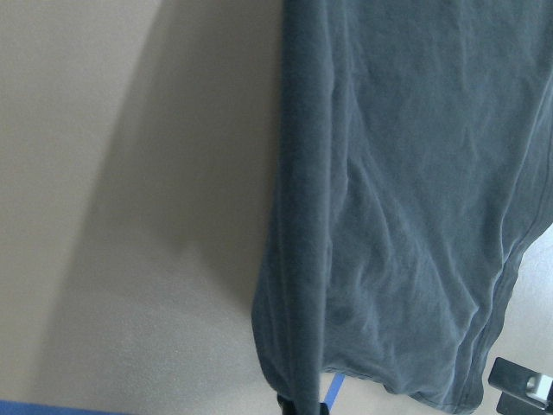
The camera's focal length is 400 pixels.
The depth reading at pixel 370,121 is 24.7 cm.
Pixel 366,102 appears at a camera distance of 24.2 cm.
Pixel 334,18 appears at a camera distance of 21.7 cm.
